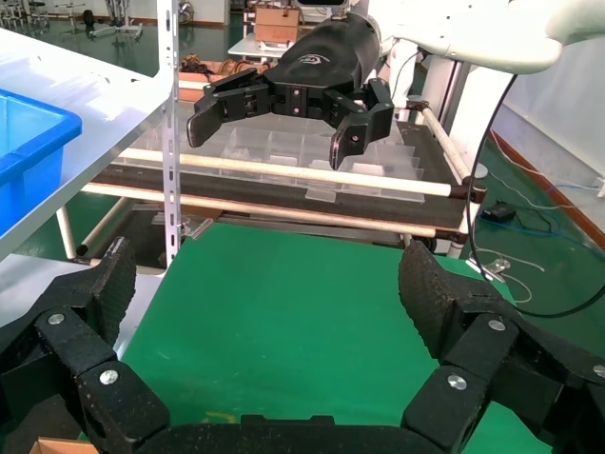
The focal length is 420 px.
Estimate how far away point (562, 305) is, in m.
1.862
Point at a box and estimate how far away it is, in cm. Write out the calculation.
Location: (275, 20)
Opposite edges: (255, 24), (298, 25)
Size in pixels = √((298 − 255)² + (25 − 24)²) = 43 px
True size ≈ 28.2 cm
Distance from the camera = focal length × true size / size in pixels = 420 × 28.2 / 43 = 275.4 cm
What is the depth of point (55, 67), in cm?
57.4
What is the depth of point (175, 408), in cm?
48.4
